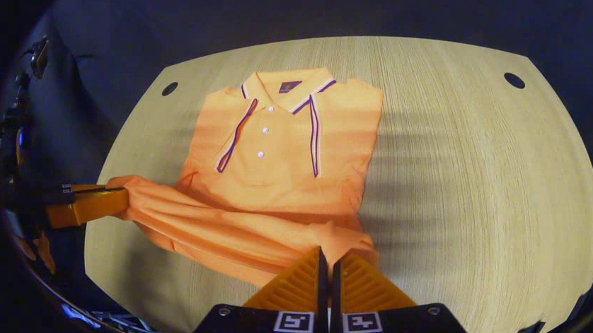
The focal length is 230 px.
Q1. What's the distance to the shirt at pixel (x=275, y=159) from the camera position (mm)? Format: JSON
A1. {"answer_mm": 311}

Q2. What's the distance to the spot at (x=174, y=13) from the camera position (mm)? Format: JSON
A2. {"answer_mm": 397}

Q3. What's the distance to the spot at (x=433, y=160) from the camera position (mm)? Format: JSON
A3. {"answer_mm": 258}

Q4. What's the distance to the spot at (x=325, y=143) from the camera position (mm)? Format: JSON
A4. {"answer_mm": 305}

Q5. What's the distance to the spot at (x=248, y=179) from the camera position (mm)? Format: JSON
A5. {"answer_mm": 304}

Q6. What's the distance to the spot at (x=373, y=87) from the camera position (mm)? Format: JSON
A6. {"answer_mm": 341}

